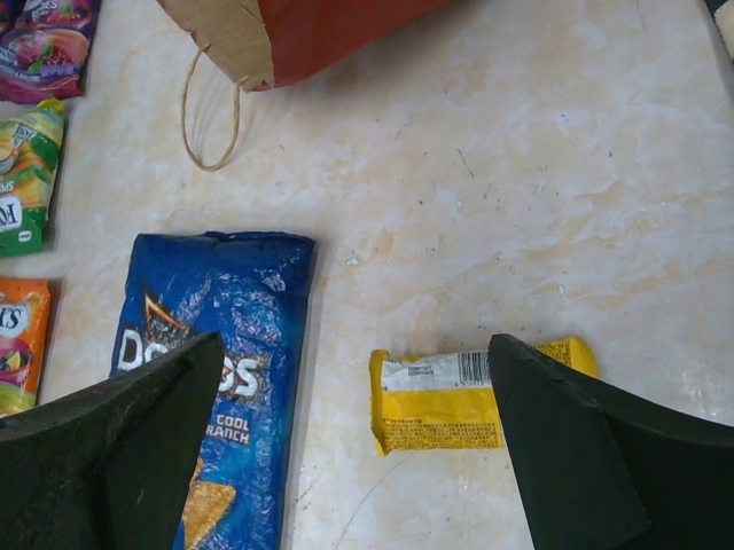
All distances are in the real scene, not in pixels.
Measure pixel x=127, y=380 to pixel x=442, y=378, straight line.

Roughly 193 millimetres.

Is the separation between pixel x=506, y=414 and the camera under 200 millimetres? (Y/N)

Y.

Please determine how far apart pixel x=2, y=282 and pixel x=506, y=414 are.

Roughly 560 millimetres.

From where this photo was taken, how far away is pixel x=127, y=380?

Roughly 98 millimetres.

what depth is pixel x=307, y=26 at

Roughly 217 millimetres.

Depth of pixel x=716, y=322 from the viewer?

Roughly 230 millimetres.

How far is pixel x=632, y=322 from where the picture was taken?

Roughly 245 millimetres.

